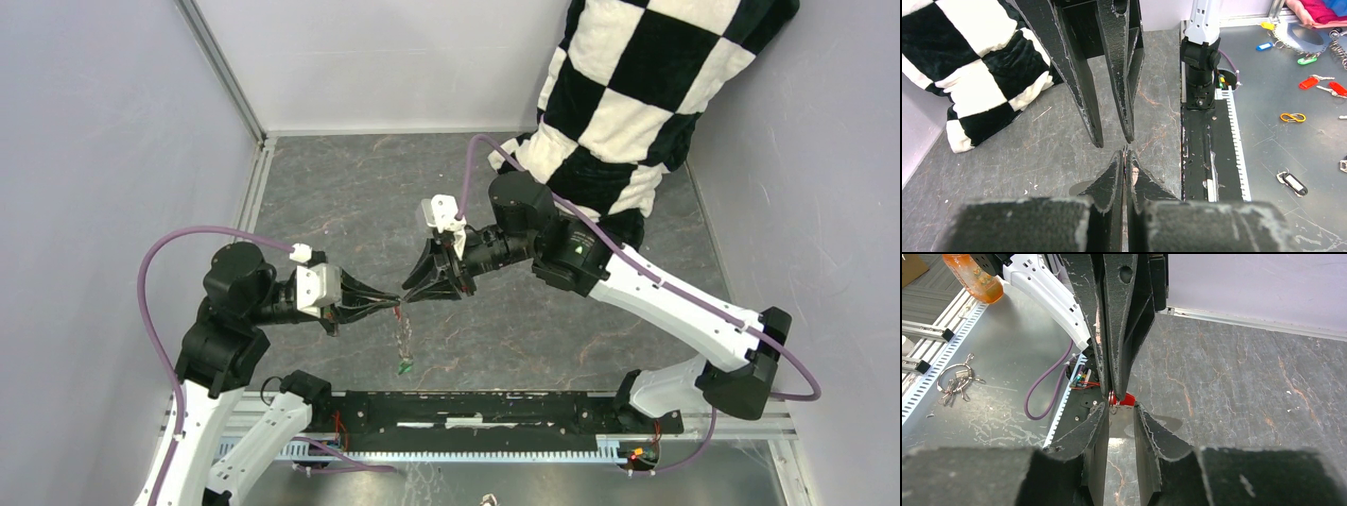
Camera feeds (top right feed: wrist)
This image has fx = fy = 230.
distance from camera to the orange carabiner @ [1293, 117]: 51.8 centimetres
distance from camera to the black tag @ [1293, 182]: 43.3 centimetres
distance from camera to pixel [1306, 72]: 58.8 centimetres
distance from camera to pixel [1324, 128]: 49.4 centimetres
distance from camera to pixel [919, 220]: 52.1 centimetres
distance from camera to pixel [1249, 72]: 61.9 centimetres
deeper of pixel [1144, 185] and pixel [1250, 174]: Pixel [1250, 174]
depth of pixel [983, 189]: 54.2 centimetres
